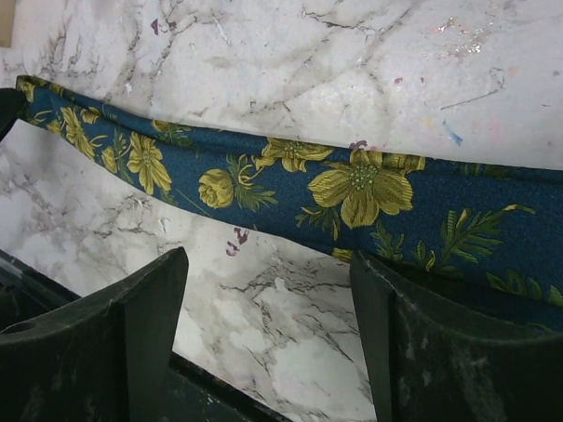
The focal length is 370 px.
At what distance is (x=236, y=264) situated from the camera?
7.83 inches

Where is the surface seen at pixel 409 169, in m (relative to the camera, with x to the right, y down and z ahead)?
(0.047, -0.015, 0.132)

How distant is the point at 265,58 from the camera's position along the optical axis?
0.556 ft

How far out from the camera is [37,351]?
0.061 metres

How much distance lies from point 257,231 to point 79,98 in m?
0.185

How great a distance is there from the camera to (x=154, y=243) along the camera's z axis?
24.5 cm

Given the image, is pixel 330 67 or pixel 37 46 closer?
pixel 330 67

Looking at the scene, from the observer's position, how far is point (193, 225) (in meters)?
0.218

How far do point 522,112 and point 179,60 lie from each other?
6.79 inches

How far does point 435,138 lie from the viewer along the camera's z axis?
129 millimetres

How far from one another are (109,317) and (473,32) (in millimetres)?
136

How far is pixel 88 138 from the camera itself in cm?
25.5

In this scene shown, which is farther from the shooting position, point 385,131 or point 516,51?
point 385,131

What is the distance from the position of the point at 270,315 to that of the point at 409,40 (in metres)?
0.140

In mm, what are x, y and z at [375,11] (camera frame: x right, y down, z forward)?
(35, -75, 136)

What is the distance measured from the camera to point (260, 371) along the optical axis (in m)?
0.199

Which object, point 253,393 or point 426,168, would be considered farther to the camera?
point 253,393

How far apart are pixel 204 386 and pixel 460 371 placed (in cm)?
21.1

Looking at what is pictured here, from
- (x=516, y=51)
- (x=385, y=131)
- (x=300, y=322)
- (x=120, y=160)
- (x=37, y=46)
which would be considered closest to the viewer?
(x=516, y=51)

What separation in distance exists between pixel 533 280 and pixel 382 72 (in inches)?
3.45

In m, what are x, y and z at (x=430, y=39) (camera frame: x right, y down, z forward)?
(0.052, -0.060, 0.125)

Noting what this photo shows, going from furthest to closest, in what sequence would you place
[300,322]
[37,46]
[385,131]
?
[37,46], [300,322], [385,131]

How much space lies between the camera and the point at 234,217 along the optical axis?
0.188m
